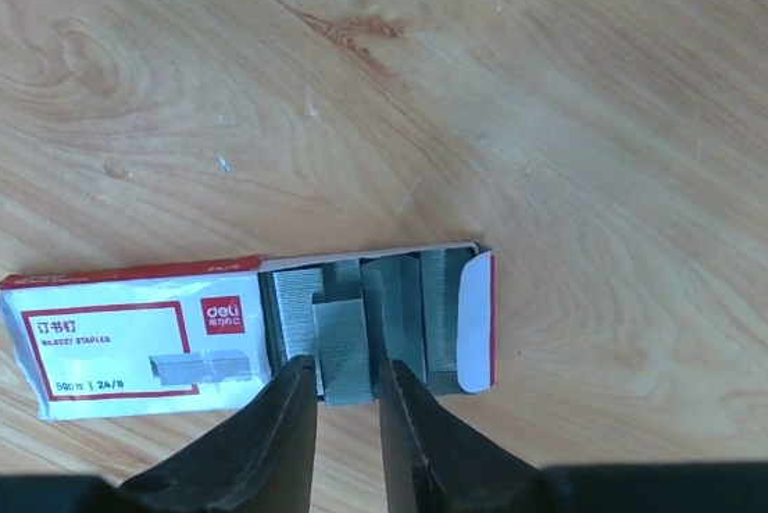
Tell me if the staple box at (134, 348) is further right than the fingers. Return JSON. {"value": false}
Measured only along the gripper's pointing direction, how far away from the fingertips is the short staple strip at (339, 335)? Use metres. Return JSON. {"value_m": 0.010}
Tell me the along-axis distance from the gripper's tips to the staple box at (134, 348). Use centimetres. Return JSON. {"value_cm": 0.8}
